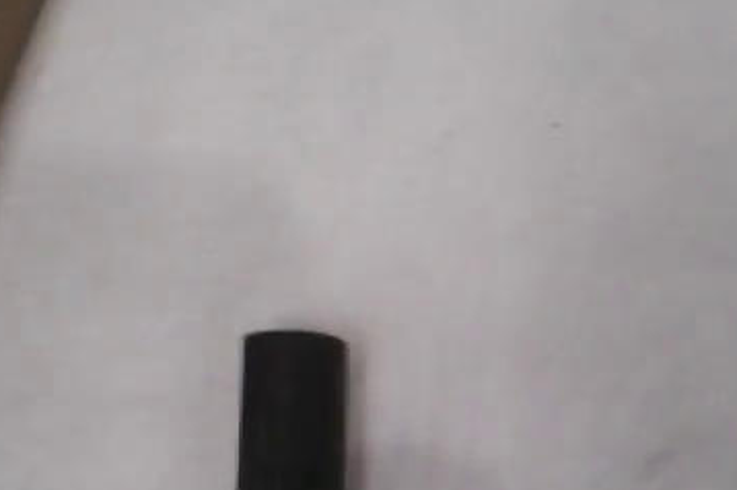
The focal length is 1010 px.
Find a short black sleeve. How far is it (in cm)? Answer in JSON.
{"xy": [295, 441], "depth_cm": 15.1}
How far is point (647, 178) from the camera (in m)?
0.159
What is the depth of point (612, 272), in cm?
15.8
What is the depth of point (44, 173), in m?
0.180
